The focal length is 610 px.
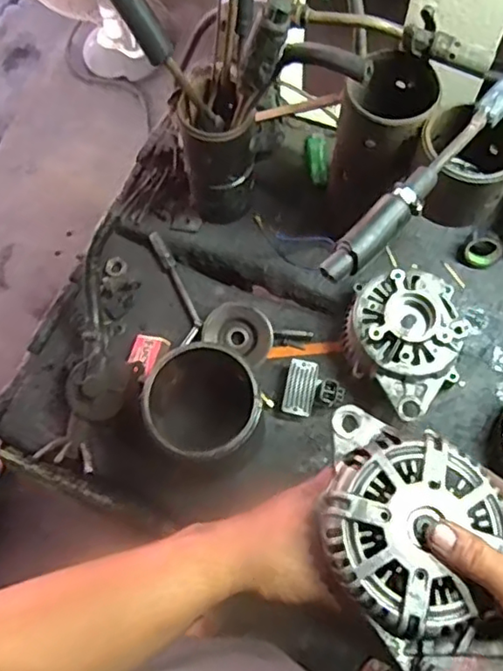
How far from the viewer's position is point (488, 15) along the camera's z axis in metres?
0.73

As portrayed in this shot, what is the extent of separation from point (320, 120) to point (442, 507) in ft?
1.74

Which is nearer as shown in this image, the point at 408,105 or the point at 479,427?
the point at 408,105

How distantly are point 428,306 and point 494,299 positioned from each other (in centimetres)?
13.7

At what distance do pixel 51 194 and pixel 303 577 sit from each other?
1627 millimetres

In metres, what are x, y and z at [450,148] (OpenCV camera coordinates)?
(0.169, -0.159, 0.503)

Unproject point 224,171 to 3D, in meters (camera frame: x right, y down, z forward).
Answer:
(-0.029, -0.180, 0.652)

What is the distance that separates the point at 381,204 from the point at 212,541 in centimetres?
29.4

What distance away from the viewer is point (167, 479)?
2.228 feet

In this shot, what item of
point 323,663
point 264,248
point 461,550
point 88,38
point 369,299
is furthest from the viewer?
point 88,38

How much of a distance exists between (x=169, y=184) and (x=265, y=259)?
0.15 m

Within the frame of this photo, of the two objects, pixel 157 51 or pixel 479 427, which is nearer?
pixel 157 51

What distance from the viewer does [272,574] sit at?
0.47 meters

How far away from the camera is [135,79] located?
194.0 cm

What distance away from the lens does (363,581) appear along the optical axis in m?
0.43

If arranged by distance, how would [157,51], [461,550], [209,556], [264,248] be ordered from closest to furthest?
1. [461,550]
2. [209,556]
3. [157,51]
4. [264,248]

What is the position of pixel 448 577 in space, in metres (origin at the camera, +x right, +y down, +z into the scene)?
(0.134, 0.163, 0.431)

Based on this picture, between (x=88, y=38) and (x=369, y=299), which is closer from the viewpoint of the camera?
(x=369, y=299)

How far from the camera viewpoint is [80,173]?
1868 millimetres

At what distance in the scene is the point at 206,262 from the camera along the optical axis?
0.77 metres

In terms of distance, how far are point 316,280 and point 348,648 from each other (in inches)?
37.30

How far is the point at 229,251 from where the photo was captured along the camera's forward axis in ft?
2.47

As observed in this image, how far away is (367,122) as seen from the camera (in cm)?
54.9
